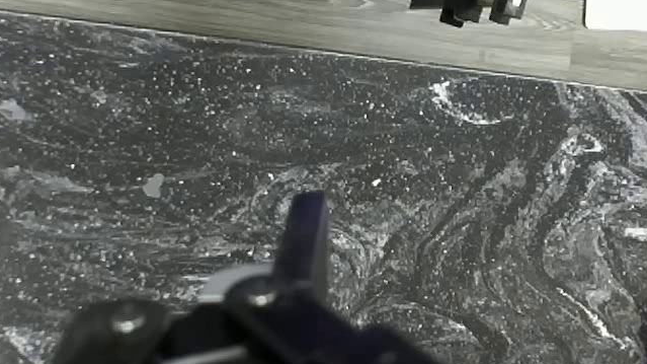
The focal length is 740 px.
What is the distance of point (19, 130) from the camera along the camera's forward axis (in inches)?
18.90

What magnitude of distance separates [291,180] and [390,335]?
426mm

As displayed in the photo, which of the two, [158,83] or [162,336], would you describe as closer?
[162,336]

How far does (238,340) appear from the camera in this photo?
113mm

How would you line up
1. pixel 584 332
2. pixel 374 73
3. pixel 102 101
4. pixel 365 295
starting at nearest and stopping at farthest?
pixel 102 101 < pixel 374 73 < pixel 365 295 < pixel 584 332

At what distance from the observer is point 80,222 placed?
49.9 cm

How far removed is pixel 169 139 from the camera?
1.640ft

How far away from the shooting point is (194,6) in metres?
1.050

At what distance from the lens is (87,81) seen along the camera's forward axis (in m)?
0.481

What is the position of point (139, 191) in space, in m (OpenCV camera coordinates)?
(-0.120, 0.005, 0.503)

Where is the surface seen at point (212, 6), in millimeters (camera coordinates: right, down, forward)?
(-155, -246, 1044)

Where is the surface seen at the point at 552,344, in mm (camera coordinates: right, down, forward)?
(186, 131, 597)

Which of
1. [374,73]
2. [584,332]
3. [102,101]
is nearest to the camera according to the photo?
[102,101]

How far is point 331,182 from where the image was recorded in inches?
20.80

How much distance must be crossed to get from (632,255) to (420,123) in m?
0.219

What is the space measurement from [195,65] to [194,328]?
1.290 feet

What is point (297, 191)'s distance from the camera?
525 millimetres

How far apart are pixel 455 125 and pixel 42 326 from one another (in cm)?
31.1

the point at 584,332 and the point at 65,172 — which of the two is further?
the point at 584,332

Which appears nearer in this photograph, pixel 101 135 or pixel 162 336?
pixel 162 336

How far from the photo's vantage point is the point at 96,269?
1.667 feet

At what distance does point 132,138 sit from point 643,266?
414 mm

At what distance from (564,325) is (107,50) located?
0.405 metres
